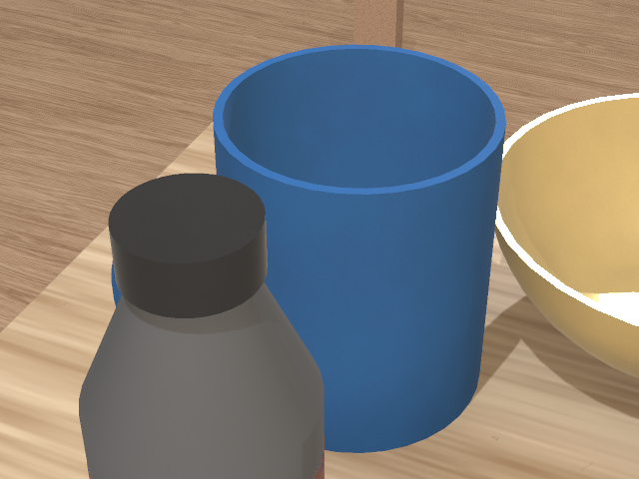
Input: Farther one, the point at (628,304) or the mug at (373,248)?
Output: point at (628,304)
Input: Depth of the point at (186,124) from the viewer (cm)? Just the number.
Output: 222.9
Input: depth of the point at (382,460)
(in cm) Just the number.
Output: 38.2
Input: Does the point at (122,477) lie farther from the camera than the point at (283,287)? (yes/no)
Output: No
